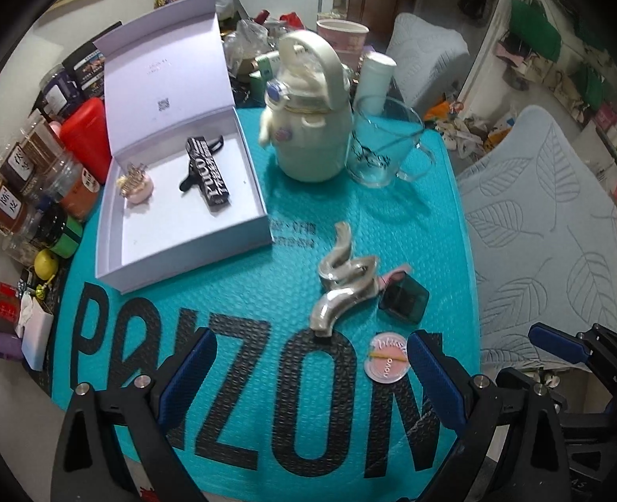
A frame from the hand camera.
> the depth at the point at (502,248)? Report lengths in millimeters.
around 318 mm
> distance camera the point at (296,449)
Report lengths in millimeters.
around 190 mm
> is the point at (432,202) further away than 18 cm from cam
yep
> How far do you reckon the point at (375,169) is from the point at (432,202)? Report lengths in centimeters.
around 11.2 cm
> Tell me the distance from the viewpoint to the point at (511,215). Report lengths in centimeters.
around 31.1 cm
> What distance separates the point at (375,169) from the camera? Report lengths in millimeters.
around 290 mm
